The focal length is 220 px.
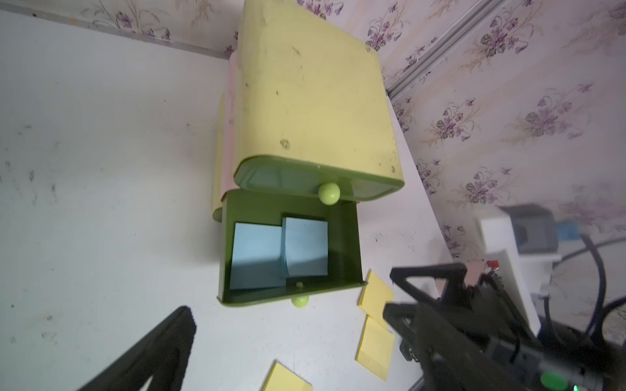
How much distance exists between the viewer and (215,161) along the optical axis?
1.255 ft

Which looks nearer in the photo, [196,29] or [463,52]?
[196,29]

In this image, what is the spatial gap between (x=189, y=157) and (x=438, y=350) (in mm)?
393

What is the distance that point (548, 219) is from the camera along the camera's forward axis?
0.540 feet

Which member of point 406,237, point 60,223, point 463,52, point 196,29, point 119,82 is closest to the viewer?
point 60,223

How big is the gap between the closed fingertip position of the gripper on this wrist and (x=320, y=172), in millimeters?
135

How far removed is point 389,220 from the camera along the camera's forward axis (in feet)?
1.857

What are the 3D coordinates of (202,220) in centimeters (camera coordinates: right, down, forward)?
(-16.9, 4.0, 34.4)

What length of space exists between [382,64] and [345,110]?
581mm

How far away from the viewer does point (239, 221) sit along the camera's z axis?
289 millimetres

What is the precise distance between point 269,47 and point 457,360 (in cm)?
24.4

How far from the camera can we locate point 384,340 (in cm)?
44.1

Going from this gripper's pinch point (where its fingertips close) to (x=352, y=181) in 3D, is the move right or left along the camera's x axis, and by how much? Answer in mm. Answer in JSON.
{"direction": "right", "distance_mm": 46}

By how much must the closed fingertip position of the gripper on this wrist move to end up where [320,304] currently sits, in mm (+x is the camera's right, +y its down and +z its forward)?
(18, 140, 303)

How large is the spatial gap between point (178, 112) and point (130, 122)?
7.1cm

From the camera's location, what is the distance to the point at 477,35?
0.621 metres

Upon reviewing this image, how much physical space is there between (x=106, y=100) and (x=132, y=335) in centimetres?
31.4

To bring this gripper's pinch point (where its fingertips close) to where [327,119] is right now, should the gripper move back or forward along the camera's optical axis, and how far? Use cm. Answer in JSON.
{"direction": "forward", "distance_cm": 12.7}

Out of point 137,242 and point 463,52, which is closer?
point 137,242

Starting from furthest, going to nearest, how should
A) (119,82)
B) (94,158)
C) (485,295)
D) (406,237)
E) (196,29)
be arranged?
(406,237)
(196,29)
(119,82)
(94,158)
(485,295)

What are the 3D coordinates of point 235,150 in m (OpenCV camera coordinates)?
(-0.068, -0.037, 0.201)

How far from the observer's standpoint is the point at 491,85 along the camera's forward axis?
613 mm

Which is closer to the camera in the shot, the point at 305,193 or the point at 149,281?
the point at 305,193

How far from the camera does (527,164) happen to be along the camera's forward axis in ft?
1.892

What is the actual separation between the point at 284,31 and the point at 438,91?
0.685m

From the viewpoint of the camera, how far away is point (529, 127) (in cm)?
56.6

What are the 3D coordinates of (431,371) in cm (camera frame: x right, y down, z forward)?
(4.6, 6.3, 8.2)
